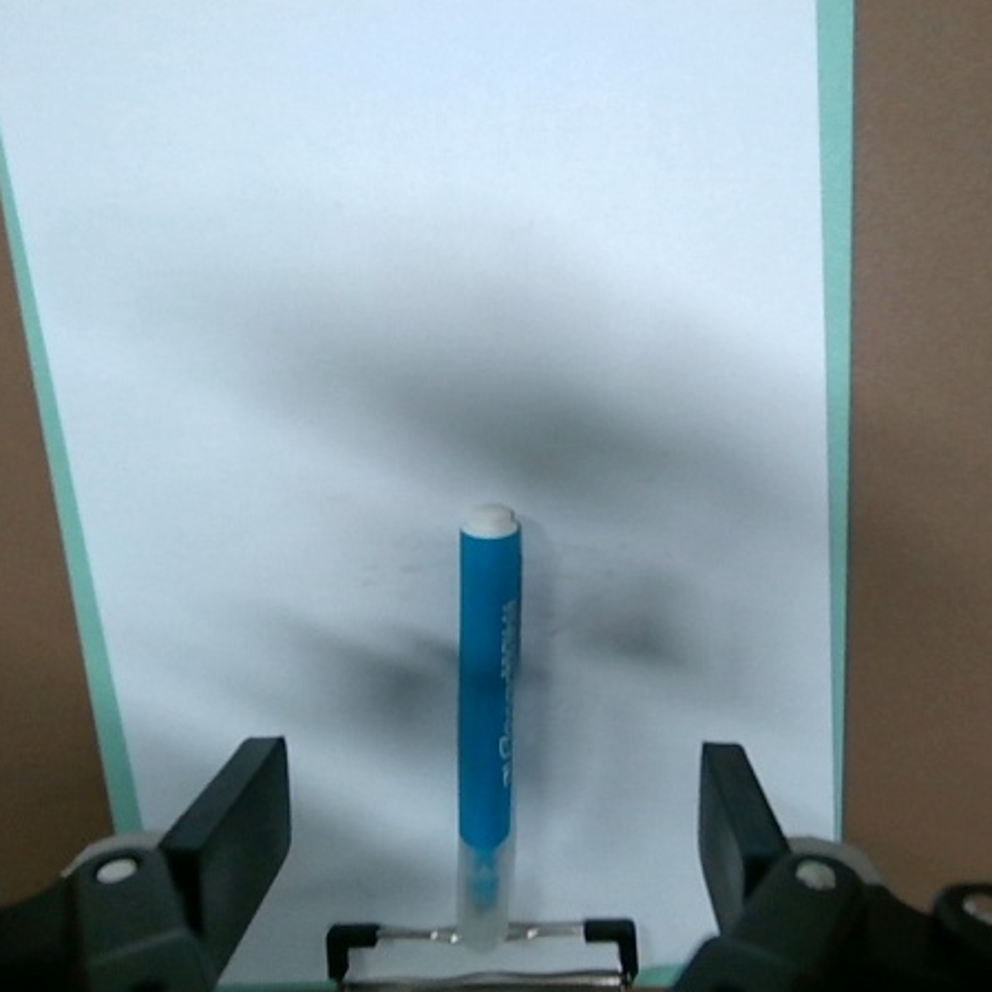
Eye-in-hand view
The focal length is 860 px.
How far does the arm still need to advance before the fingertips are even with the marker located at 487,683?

6.9 cm along the approach axis.

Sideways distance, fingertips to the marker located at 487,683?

From here, 0.8 cm to the left.

